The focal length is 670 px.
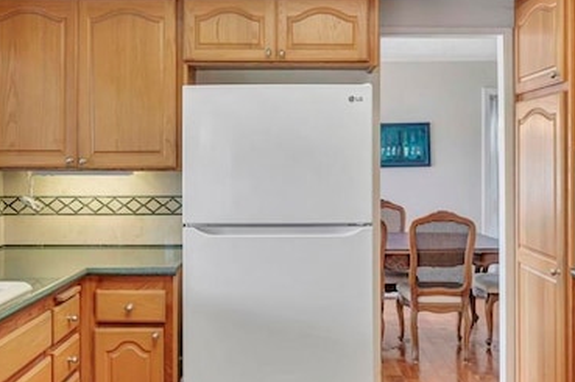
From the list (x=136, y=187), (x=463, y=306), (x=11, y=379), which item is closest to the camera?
(x=11, y=379)

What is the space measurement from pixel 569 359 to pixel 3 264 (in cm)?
230

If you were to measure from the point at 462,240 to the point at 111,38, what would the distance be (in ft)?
7.80

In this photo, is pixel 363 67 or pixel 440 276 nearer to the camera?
pixel 363 67

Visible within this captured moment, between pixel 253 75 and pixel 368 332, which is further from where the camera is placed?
pixel 253 75

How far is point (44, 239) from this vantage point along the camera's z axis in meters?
3.31

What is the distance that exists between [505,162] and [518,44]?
552mm

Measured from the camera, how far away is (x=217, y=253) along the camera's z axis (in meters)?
2.68

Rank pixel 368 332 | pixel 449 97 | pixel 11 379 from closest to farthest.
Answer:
pixel 11 379, pixel 368 332, pixel 449 97

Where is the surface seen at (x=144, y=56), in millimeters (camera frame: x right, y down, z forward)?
(-630, -586, 3015)

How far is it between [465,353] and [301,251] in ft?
6.95

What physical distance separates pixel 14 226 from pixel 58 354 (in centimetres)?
114

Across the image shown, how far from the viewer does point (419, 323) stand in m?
5.38

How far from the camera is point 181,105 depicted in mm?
3004

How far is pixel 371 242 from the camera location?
2717mm

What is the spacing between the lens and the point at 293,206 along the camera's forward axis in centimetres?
270

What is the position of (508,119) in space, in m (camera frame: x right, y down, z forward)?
(1.06, -0.34, 3.25)

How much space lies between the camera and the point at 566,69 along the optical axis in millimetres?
2637

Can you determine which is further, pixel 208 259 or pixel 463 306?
pixel 463 306

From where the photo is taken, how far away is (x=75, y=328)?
8.43ft

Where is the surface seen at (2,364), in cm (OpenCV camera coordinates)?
(-82, 50, 193)

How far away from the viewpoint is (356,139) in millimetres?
2711

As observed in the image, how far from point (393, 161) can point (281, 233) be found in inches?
151
